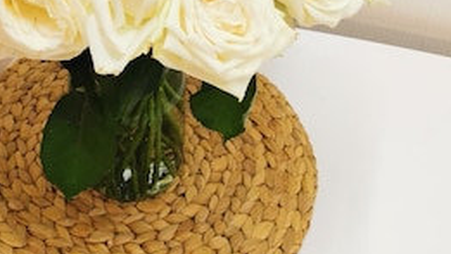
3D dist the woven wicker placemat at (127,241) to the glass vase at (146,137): 8.0 centimetres
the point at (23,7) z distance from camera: 101.4 centimetres
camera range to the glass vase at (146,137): 121.0 centimetres
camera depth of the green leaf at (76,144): 112.0 centimetres
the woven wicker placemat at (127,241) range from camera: 119.8 centimetres
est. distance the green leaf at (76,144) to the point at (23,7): 15.1 centimetres
